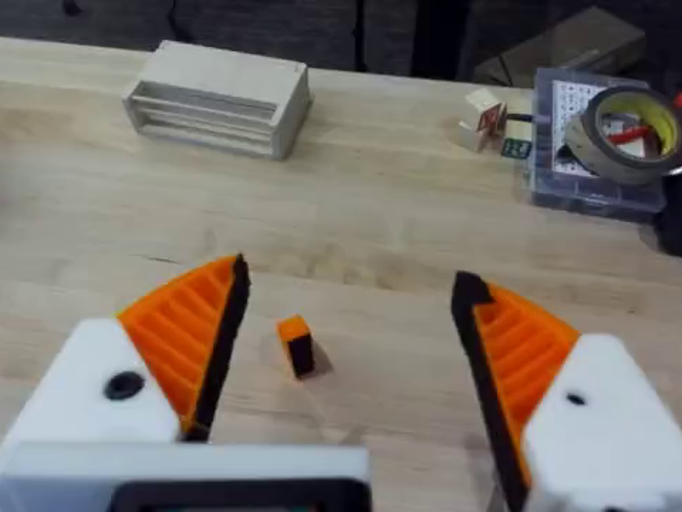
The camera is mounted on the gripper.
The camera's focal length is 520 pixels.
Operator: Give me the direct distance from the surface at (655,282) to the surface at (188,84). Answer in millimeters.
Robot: Around 530 millimeters
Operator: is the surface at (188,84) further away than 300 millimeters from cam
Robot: Yep
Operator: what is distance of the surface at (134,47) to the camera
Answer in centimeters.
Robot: Around 212.2 centimeters
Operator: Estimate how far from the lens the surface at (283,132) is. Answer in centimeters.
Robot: Around 57.3 centimeters
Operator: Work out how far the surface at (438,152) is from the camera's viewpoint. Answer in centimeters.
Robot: Around 59.5 centimeters
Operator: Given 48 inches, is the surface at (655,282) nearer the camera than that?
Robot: Yep
